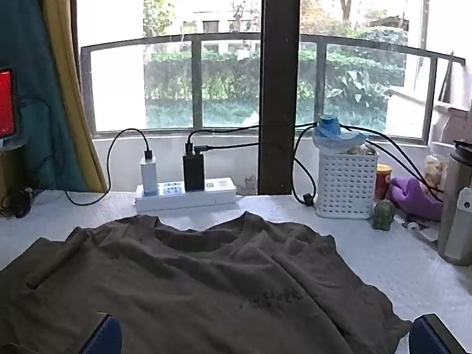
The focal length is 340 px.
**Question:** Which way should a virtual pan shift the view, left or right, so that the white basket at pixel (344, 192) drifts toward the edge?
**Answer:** Left.

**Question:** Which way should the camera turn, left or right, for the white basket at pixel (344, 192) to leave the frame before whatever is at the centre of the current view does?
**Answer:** Left.

